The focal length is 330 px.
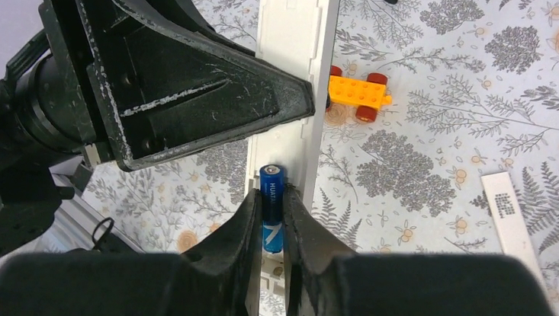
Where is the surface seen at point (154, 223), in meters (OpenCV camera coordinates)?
(-0.210, 0.110, 0.550)

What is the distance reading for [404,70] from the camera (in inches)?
17.65

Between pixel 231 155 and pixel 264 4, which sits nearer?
pixel 264 4

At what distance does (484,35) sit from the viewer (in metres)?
0.420

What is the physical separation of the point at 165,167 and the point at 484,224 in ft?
1.555

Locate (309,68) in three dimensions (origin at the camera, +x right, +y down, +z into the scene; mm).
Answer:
(12, -36, 131)

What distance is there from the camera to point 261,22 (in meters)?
0.134

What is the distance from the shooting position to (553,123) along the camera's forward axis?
37.7 centimetres

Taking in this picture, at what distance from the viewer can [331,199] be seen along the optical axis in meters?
0.451

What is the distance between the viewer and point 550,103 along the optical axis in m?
0.382

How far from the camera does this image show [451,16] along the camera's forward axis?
1.441ft

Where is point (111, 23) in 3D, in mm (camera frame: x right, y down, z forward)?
(-73, -58, 140)

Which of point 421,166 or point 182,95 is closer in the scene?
point 182,95

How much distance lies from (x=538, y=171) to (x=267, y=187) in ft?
1.242

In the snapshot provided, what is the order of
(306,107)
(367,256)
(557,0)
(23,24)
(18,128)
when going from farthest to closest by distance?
(23,24) > (557,0) > (18,128) > (306,107) > (367,256)

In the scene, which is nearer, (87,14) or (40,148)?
(87,14)

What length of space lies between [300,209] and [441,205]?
347 millimetres

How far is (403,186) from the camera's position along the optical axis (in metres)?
0.422

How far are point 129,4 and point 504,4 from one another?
470 millimetres

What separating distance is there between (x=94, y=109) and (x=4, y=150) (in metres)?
0.090

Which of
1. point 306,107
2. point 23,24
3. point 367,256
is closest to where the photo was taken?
point 367,256

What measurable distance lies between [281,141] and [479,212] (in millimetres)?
345

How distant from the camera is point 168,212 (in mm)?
543
